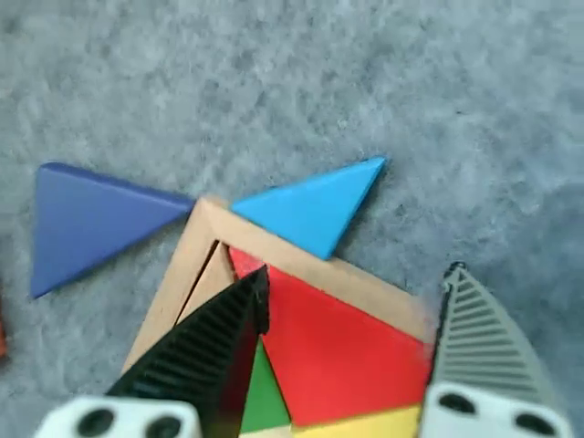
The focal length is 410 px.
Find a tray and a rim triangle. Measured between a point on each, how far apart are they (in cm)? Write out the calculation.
Tray: pixel (196, 251), depth ~ 12.7 cm
Rim triangle: pixel (310, 205), depth ~ 12.0 cm
Offset in the image plane ~ 3.8 cm
Depth offset = 12.7 - 12.0 = 0.7 cm
Distance = sqrt(offset in the image plane**2 + depth offset**2) = sqrt(3.8**2 + 0.7**2) = 3.9 cm
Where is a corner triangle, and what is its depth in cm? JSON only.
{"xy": [87, 224], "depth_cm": 12.6}
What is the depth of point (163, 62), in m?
0.121
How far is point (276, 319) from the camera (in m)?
0.130
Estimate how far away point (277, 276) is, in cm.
12.6
